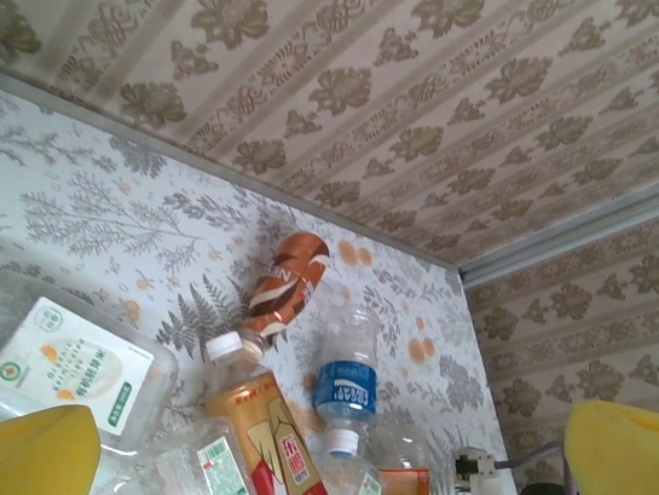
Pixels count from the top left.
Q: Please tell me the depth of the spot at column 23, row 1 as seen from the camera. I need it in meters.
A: 0.366 meters.
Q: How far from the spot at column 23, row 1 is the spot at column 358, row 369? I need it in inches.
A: 17.4 inches.
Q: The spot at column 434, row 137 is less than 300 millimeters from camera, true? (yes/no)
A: No.
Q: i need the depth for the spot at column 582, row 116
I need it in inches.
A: 23.2 inches.
